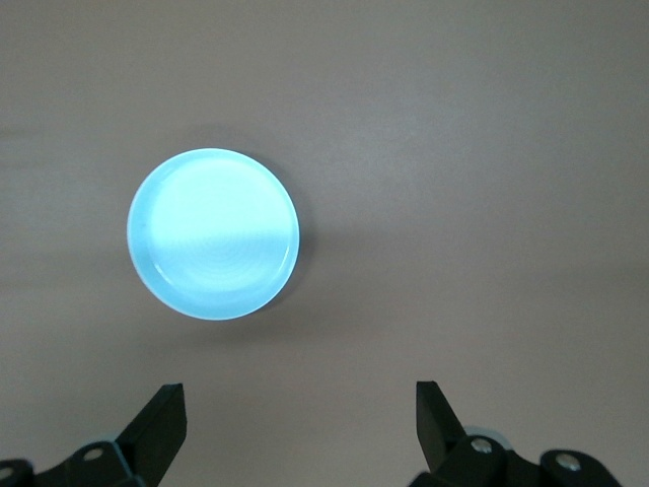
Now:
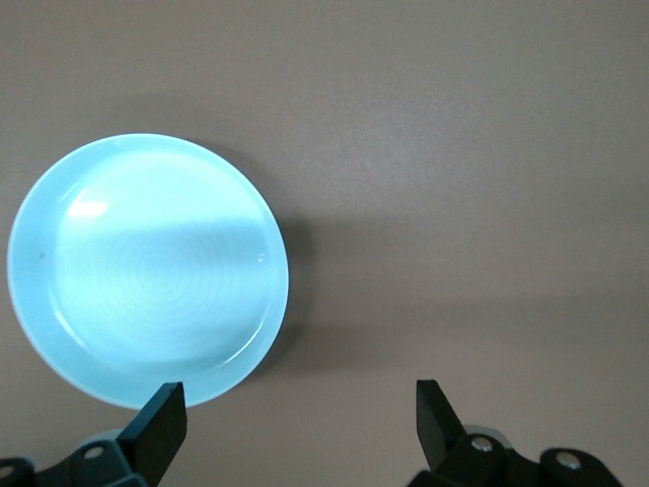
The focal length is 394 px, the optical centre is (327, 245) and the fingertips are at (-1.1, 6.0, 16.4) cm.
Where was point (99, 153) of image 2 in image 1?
[184, 161]
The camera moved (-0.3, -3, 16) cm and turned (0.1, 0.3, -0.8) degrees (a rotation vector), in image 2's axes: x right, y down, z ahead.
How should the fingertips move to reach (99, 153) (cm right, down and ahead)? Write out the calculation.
Same point in image 1: (184, 161)
Lens distortion: small
Corrected for the turn = (184, 161) rotated by (-0.1, -0.3, 0.8) degrees = (183, 160)
Shift in x = 183 - 99 = 84 px
Pixels from centre = 183 - 327 = -144 px
Depth = (focal length * move right - pixels from centre * move ahead) / shift = (394 * (-0.3) - (-144) * 16) / 84 = (-118.2 - (-2304)) / 84 = 2185.8 / 84 = 26.0 cm
Right of the camera ≈ -15.2 cm
Down from the camera ≈ -6.1 cm
From the fingertips = (right, down, depth) - fingertips = (-15.2, -6.1, 26.0) - (-1.1, 6.0, 16.4) = (-14.1, -12.1, 9.6) cm
Between the fingers? no
